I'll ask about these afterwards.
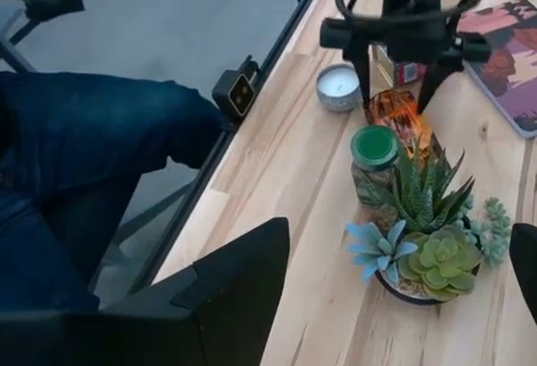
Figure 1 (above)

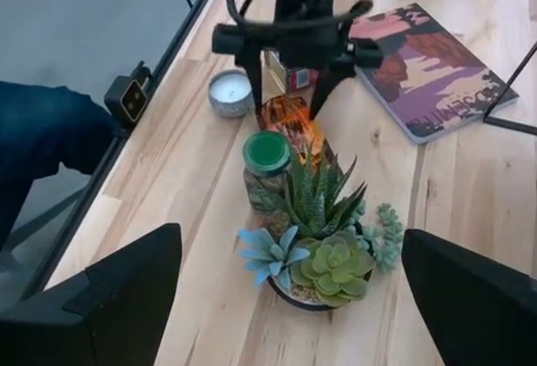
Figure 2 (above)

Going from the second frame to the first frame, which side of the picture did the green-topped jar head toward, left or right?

right

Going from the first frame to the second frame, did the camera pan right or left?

right

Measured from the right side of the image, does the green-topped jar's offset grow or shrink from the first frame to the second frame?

grow

